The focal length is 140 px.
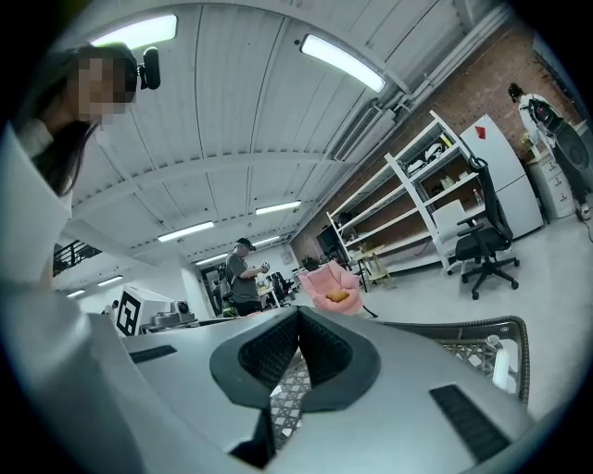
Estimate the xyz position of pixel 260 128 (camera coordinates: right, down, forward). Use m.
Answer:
(-0.554, -1.590, 1.696)

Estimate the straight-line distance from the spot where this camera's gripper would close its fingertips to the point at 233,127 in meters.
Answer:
2.267

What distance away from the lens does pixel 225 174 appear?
2.230 metres

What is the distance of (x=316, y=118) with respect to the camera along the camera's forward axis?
1851mm

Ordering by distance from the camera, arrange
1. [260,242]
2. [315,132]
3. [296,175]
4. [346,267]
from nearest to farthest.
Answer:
[315,132] → [296,175] → [346,267] → [260,242]

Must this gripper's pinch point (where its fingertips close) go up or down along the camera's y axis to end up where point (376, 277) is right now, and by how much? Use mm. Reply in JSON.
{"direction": "down", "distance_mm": 638}

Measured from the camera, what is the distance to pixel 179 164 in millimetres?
1549

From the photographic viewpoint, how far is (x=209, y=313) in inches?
185.87

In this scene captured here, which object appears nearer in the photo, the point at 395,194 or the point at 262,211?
the point at 395,194

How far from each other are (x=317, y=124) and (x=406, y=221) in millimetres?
2530

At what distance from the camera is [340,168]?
3429 mm

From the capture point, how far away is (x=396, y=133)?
6.881 ft

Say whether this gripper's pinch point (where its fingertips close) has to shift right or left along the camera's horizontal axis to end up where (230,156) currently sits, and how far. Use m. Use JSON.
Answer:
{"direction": "left", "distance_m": 1.067}

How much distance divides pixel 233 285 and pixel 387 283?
8.622ft

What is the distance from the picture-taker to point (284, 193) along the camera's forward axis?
3.662 meters

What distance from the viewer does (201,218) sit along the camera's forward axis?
117.42 inches

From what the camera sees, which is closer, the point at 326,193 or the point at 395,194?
the point at 395,194

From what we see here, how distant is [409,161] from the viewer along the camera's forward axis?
205.9 centimetres

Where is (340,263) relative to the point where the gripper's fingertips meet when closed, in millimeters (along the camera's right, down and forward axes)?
(1307, 758, 4158)

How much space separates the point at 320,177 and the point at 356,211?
1.346 m

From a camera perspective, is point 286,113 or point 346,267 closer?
point 286,113

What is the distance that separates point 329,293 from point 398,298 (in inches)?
40.22

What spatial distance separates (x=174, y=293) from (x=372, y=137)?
21.577 feet

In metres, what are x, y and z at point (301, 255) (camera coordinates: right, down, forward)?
(0.102, 0.705, 5.601)

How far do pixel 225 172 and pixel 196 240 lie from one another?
2.779 metres

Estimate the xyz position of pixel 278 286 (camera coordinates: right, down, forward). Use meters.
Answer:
(-0.683, 1.625, 4.479)

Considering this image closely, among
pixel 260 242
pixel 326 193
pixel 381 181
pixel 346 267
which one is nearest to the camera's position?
pixel 381 181
